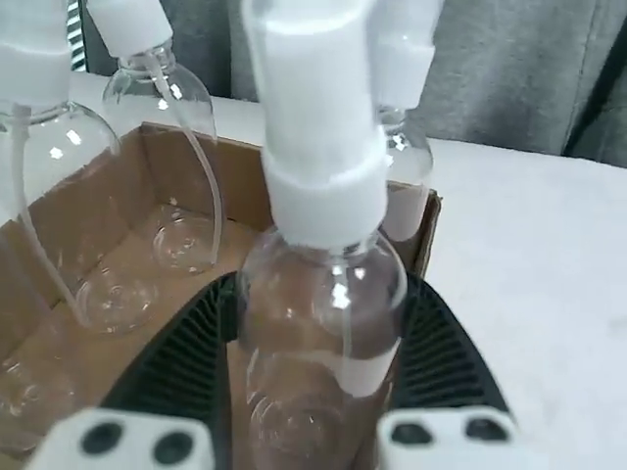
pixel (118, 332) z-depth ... 0.20 m.
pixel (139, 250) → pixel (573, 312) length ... 0.22 m.
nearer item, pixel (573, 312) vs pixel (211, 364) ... Pixel (211, 364).
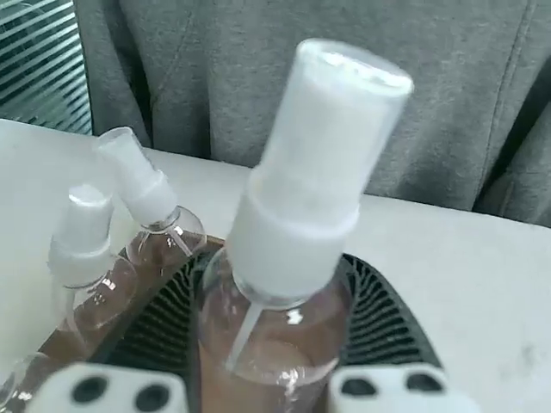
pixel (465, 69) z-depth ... 0.27 m.
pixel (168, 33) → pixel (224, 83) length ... 0.06 m.
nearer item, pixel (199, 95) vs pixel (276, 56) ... Pixel (276, 56).
